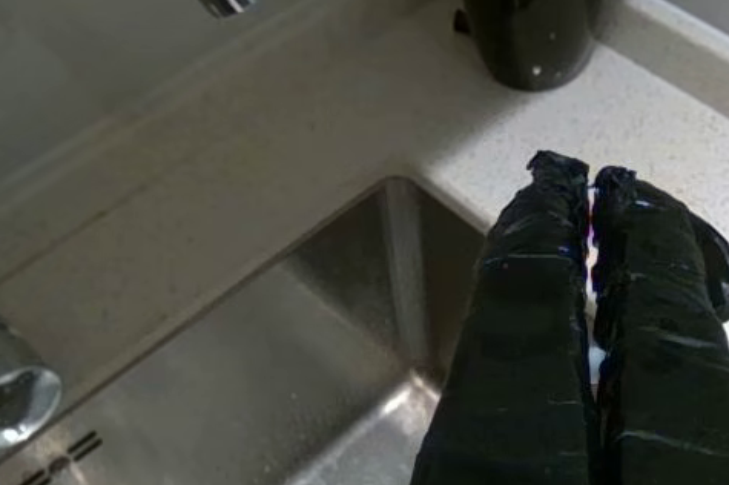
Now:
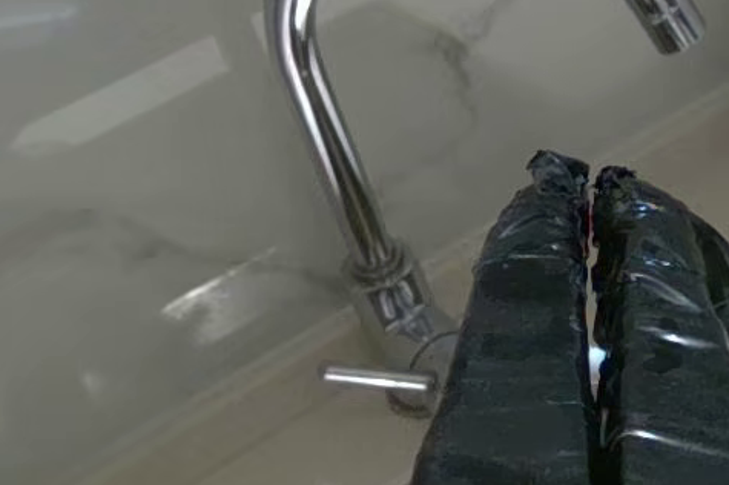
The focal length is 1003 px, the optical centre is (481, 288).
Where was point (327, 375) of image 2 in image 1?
out of view
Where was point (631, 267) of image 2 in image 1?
on the gripper
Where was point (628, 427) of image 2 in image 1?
on the gripper
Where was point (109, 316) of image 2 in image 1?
out of view
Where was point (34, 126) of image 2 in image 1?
out of view
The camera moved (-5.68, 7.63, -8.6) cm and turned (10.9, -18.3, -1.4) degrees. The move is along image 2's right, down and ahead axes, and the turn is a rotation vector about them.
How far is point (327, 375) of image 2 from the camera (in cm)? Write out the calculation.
In image 1: out of view, so can't triangulate
Estimated depth: about 49.2 cm
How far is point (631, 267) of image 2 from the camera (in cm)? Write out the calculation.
In image 1: it moves with the camera, so can't triangulate
Estimated depth: about 11.0 cm
